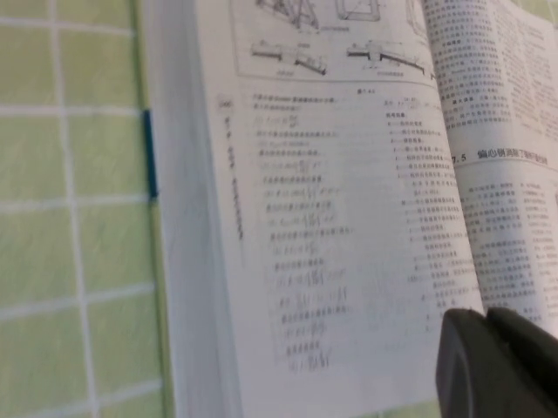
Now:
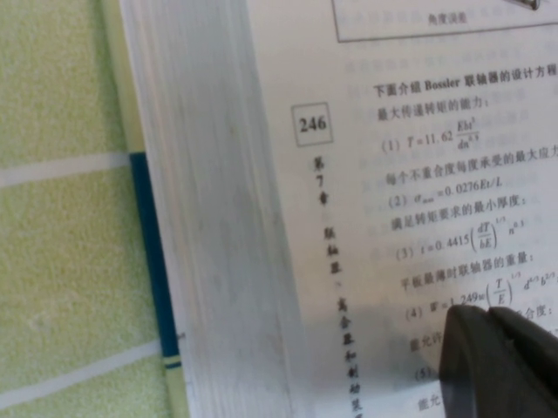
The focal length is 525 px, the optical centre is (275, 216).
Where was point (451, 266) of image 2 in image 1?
[277, 178]
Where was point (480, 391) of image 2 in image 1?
on the gripper
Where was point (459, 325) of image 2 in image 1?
on the gripper
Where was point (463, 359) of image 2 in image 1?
on the gripper
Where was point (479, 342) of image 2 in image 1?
on the gripper
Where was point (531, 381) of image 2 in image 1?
on the gripper
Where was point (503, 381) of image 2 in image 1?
on the gripper
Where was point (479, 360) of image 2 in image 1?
on the gripper
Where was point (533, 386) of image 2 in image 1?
on the gripper
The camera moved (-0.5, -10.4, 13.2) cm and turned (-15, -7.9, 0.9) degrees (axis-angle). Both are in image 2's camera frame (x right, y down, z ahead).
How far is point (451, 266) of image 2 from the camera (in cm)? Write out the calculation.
Same point in image 1: (277, 178)
Lens distortion: small
Without the rotation = (277, 178) rotated by (15, 7.9, -0.9) degrees = (351, 32)
Disparity in y = 32 - 266 = -234 px
Pixels from centre = 32 - 216 = -184 px
Depth = (focal length * move down - pixels from centre * move ahead) / disparity = (525 * (-10.4) - (-184) * 13.2) / (-234) = (-5460 - (-2428.8)) / (-234) = -3031.2 / (-234) = 13.0 cm
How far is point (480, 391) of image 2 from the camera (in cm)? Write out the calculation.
Same point in image 1: it moves with the camera, so can't triangulate
Depth by eye: about 8.1 cm
